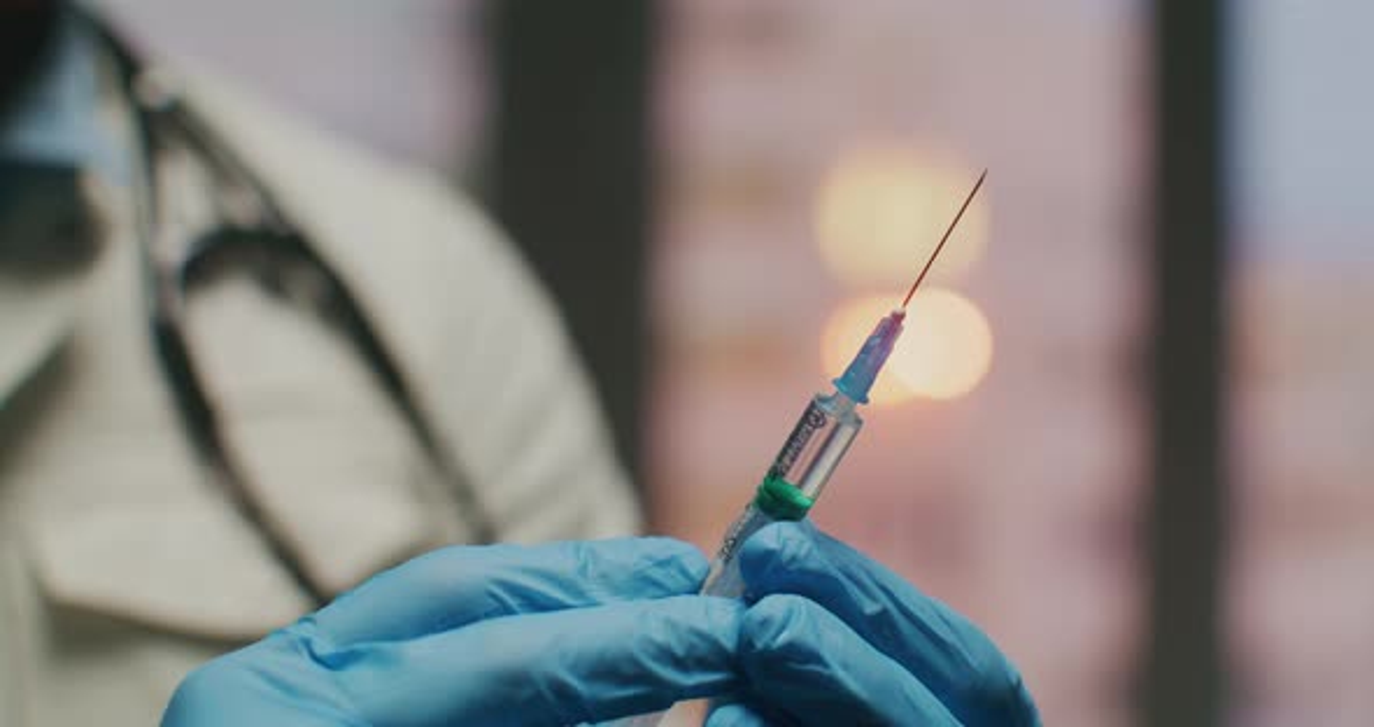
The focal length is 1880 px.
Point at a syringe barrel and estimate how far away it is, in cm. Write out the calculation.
Pixel: (788, 483)
Endpoints: (706, 595), (851, 399)
Apparent size = sqrt((851 - 706)**2 + (595 - 399)**2) = 244 px
Physical size ~ 4.8 cm
Distance = focal length * physical size / apparent size = 1880 * 4.8 / 244 = 37.0 cm
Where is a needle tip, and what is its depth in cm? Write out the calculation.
Pixel: (944, 238)
Endpoints: (900, 308), (986, 168)
Apparent size = sqrt((986 - 900)**2 + (308 - 168)**2) = 164 px
Physical size ~ 3.1 cm
Distance = focal length * physical size / apparent size = 1880 * 3.1 / 164 = 35.5 cm
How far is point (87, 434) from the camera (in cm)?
45.8
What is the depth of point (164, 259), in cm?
47.0
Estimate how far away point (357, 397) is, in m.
0.488
